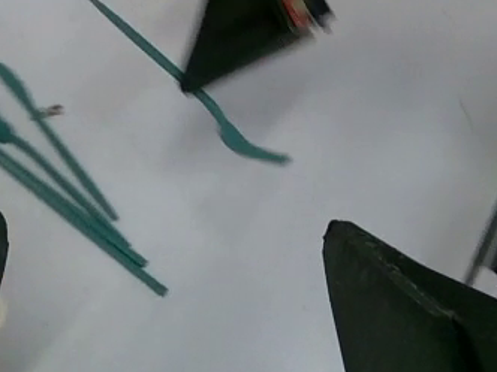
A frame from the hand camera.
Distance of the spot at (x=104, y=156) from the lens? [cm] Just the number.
49.3
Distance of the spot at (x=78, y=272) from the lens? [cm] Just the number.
44.1
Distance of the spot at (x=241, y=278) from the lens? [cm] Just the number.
48.8
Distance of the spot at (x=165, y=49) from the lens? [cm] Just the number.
56.8
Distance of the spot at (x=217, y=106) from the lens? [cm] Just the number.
55.7
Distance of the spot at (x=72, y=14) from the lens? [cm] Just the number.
54.9
